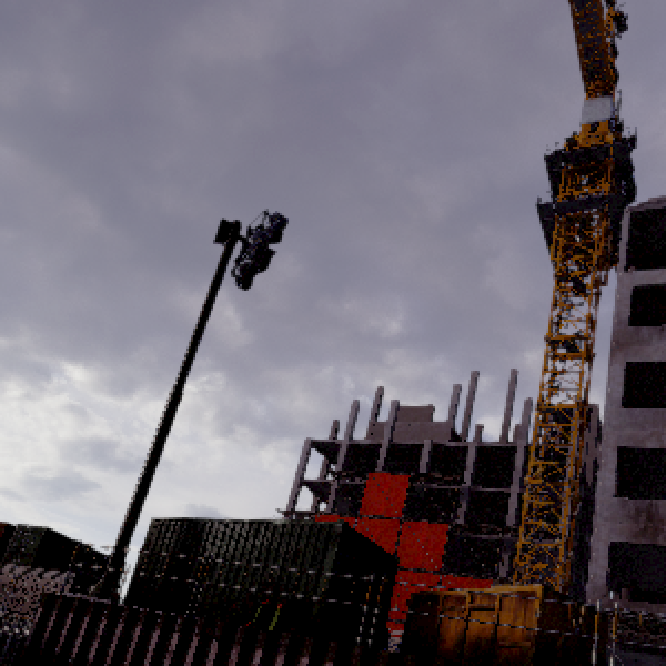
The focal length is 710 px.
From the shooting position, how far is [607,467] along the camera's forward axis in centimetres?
2780

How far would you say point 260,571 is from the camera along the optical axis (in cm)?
1488

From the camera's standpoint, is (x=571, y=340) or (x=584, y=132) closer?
(x=571, y=340)

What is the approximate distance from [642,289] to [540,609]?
24.8 metres

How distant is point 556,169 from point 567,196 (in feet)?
10.5

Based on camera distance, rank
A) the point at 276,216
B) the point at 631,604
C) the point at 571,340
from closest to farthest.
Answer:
the point at 276,216, the point at 631,604, the point at 571,340

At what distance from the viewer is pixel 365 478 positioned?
197 ft

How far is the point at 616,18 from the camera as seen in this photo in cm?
6144

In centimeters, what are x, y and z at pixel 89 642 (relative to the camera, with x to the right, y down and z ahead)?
(-519, 665, 1433)

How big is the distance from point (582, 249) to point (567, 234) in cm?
161

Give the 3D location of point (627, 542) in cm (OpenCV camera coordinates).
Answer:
(1112, 800, 2573)

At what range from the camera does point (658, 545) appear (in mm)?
25206

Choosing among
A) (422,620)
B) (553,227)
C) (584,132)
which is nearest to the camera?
(422,620)

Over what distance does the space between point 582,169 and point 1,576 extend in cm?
4736

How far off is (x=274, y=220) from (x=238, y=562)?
394 inches

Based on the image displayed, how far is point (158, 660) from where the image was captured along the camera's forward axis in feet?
43.7

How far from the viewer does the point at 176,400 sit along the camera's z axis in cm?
1844

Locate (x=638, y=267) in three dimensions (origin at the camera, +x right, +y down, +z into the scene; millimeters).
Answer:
(15875, -3089, 37771)

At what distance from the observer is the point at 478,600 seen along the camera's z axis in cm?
1295

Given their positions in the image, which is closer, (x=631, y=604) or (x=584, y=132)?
(x=631, y=604)

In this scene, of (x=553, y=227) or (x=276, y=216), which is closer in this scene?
(x=276, y=216)

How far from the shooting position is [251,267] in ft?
70.5

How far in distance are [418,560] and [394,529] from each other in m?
3.44
